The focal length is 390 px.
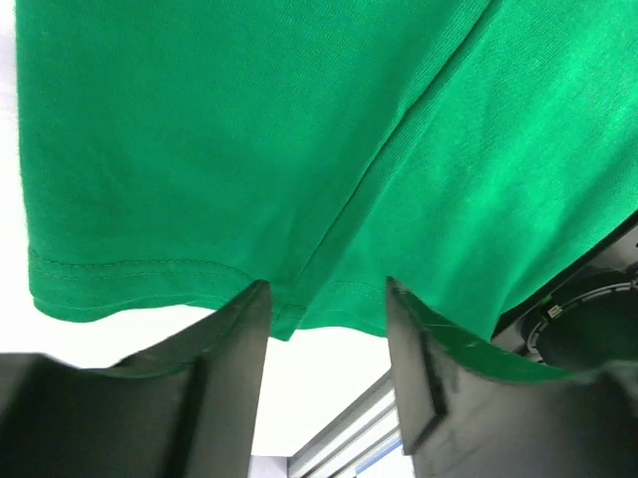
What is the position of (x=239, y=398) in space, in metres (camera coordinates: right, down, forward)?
(-0.021, 0.040, 0.097)

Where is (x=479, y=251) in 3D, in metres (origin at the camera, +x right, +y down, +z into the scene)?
(0.071, 0.005, 0.176)

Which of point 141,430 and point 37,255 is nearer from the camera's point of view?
point 141,430

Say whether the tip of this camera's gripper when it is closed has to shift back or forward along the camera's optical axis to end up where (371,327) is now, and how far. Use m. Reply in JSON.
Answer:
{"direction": "forward", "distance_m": 0.053}

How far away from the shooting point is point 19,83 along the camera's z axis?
106 mm

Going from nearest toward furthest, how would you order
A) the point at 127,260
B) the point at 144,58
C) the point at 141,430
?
the point at 141,430, the point at 144,58, the point at 127,260

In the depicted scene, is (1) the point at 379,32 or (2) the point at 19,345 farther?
(2) the point at 19,345

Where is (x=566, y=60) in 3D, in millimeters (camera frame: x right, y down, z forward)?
(78, -57, 123)

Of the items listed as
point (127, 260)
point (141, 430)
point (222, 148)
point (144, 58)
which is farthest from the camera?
point (127, 260)

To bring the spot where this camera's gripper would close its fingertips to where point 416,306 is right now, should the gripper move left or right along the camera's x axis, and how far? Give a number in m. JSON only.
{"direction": "right", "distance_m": 0.026}

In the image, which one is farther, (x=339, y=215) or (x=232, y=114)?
(x=339, y=215)

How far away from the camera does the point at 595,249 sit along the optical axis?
18.8 centimetres

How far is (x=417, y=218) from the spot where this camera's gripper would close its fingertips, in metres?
0.048

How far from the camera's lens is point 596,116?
13.7 centimetres

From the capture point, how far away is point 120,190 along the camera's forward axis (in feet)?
0.444

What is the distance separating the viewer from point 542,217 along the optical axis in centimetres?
16.5

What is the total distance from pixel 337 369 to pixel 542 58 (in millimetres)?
196

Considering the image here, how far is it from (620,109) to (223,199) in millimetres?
145

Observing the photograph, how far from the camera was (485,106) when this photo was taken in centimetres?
13.1

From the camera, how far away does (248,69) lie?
114mm

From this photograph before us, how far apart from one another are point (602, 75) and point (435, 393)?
12.2cm

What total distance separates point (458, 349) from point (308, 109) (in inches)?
3.33

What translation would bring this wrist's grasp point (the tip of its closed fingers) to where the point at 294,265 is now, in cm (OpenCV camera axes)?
(-1.3, -0.8, 1.6)

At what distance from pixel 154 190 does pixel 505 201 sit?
0.451 ft

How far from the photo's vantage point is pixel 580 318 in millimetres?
193

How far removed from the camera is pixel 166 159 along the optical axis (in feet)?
0.427

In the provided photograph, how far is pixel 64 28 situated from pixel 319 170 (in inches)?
3.25
